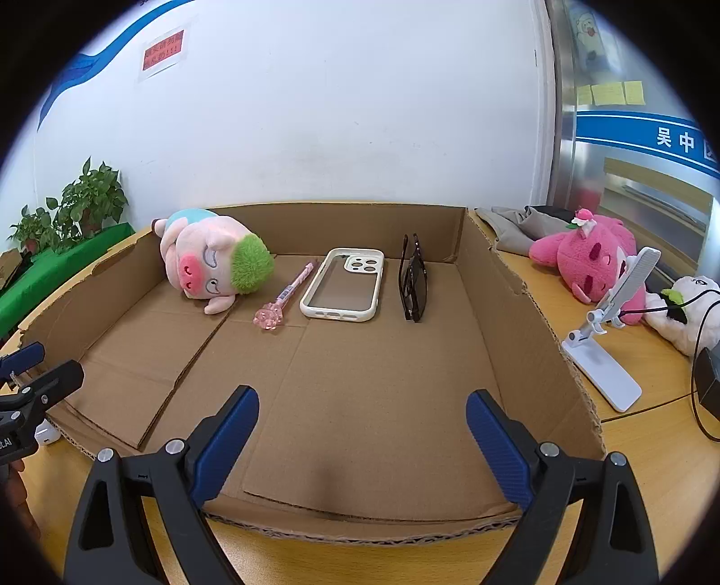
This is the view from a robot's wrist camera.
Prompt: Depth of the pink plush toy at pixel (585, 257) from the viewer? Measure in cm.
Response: 29.5

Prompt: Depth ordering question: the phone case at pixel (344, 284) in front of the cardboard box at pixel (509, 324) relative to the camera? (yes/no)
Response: no

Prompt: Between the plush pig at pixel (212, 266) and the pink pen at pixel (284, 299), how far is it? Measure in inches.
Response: 3.3

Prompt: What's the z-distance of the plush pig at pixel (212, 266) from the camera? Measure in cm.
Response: 24.8

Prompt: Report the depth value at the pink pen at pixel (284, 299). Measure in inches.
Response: 11.1

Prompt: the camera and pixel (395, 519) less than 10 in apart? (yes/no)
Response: yes

